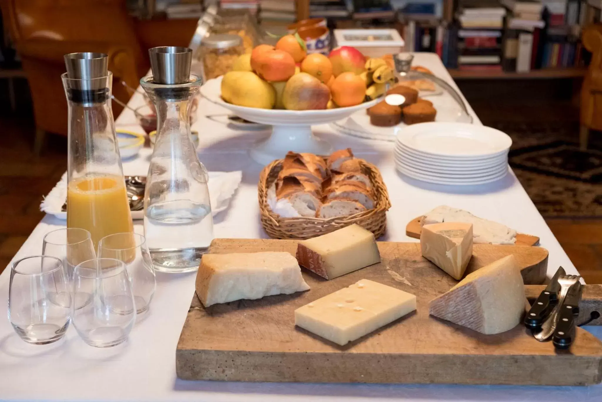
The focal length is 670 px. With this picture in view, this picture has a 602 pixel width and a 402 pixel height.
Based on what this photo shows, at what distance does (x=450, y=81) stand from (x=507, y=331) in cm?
164

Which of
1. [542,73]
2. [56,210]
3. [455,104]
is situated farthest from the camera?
[542,73]

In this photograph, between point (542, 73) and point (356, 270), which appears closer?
point (356, 270)

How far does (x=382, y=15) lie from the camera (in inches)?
163

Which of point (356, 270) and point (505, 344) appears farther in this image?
point (356, 270)

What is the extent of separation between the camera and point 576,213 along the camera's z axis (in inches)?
113

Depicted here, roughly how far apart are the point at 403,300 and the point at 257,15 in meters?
3.42

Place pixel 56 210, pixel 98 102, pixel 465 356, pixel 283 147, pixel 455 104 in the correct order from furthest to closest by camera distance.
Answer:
pixel 455 104 > pixel 283 147 > pixel 56 210 > pixel 98 102 > pixel 465 356

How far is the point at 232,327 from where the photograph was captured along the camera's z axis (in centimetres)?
79

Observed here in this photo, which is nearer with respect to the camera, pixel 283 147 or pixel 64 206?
pixel 64 206

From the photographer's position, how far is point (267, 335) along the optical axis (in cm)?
77

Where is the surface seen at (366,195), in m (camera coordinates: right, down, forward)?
(0.11, -0.01, 1.14)

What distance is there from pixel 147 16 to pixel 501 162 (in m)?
3.24

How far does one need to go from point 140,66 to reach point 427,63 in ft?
5.35

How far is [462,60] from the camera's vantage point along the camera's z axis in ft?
13.9

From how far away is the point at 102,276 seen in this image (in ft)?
2.43

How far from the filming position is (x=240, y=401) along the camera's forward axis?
74 cm

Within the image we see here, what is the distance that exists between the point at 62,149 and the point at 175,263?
2885 millimetres

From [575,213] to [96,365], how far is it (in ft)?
8.25

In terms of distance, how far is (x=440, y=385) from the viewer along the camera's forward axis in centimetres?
76

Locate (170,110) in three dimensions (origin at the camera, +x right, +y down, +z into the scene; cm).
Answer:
(-18, -13, 95)

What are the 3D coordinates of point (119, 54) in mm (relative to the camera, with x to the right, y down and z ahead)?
(-818, -657, 3020)

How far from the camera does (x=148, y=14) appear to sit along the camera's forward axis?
4148 mm
